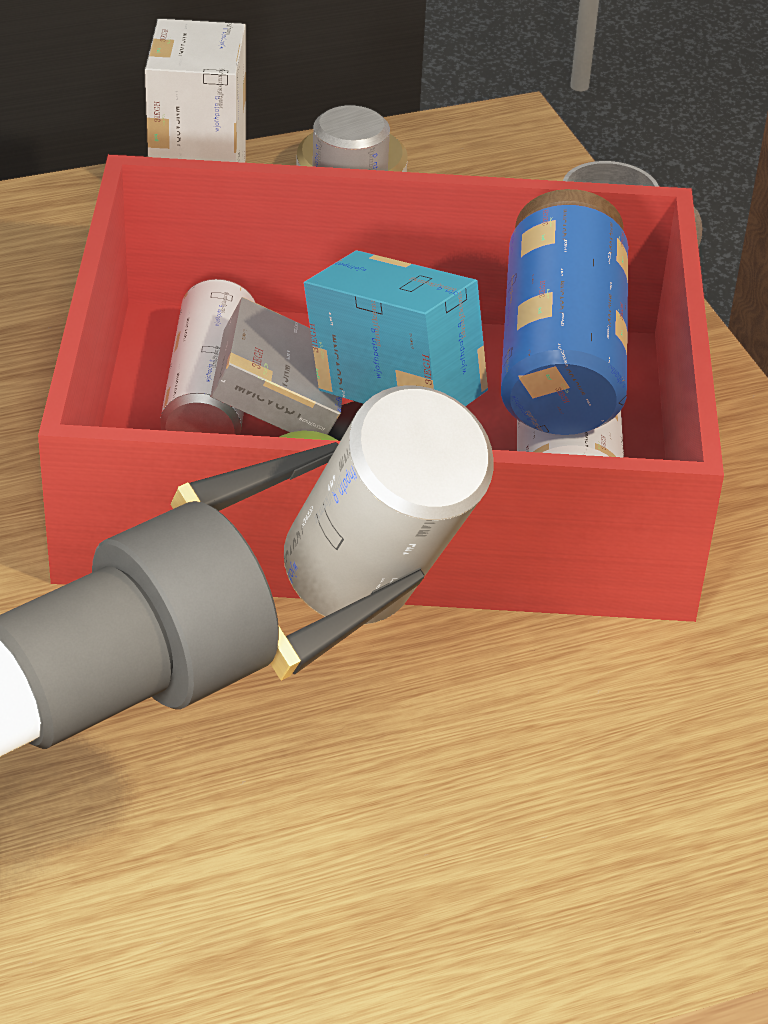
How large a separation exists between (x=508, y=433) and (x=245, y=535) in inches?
9.39

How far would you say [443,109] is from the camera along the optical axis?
1.78m

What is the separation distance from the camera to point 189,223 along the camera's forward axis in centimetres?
151.4

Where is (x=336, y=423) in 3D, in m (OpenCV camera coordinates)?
(-0.032, -0.059, 1.458)

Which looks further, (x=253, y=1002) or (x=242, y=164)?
(x=242, y=164)

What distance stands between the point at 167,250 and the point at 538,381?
33.8cm

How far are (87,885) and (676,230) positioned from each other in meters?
0.61

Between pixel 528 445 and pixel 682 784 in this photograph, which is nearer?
pixel 682 784

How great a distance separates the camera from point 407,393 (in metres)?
0.96

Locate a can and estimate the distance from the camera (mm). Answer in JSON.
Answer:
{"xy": [388, 498], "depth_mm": 932}

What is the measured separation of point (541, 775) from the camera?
1.25 metres

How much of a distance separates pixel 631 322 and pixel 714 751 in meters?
0.40

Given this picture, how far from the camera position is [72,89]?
6.454 ft

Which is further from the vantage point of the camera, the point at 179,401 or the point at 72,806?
the point at 179,401

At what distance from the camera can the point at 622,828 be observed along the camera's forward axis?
122.2cm

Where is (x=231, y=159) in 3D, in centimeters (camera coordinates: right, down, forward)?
(-11.3, -26.1, 161.5)

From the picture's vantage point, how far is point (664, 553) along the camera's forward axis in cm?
131.0

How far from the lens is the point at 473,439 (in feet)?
3.13
